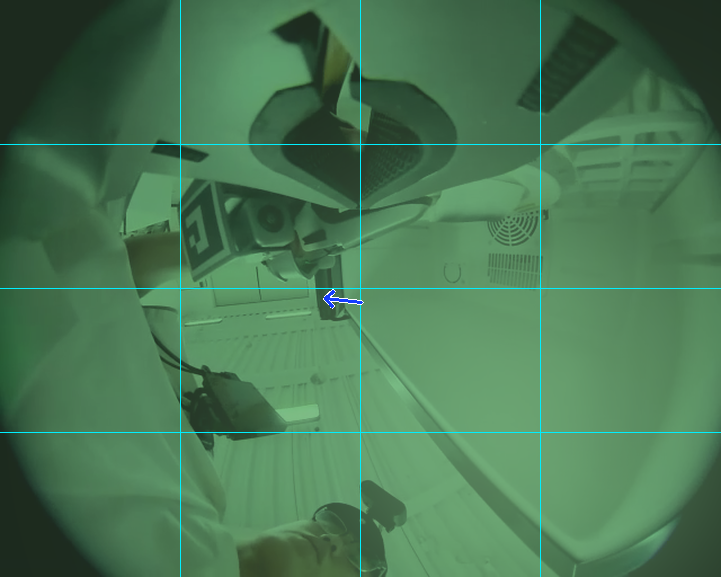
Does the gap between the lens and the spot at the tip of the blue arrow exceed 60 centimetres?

No.

